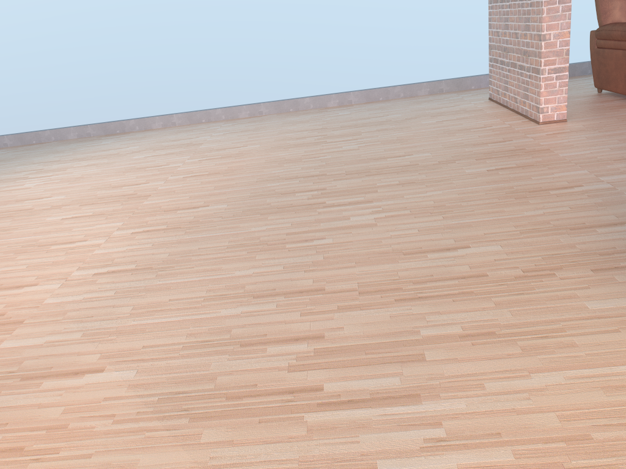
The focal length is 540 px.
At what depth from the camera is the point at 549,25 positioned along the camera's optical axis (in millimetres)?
3887

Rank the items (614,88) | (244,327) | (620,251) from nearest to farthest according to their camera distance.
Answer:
(244,327)
(620,251)
(614,88)

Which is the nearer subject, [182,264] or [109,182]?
[182,264]

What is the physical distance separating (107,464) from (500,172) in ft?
8.49

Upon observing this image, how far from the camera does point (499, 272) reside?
6.60 feet

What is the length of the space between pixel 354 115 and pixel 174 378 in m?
4.34

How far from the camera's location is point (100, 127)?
6493 mm

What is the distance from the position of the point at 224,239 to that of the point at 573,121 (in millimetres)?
2916

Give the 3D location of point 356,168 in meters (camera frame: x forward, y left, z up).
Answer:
(3.63, -0.29, 0.44)

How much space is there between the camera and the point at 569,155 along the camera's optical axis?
3.30 metres

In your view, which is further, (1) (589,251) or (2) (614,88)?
(2) (614,88)

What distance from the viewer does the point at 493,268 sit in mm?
2051

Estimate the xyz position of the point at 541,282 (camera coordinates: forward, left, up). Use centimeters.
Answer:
(191, -80, -17)

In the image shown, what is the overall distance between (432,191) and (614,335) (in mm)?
1530

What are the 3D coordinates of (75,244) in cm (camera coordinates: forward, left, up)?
(292, 128, -5)

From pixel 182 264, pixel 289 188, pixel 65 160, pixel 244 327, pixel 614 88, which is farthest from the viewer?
pixel 65 160

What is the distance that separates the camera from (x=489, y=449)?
4.04 ft

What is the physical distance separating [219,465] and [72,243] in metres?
2.04

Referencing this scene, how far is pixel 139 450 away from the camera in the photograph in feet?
4.51

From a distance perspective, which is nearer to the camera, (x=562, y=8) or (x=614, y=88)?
(x=562, y=8)

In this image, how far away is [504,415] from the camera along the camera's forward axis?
133 cm

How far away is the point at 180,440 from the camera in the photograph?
1.39 metres

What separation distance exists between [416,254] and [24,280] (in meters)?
1.80
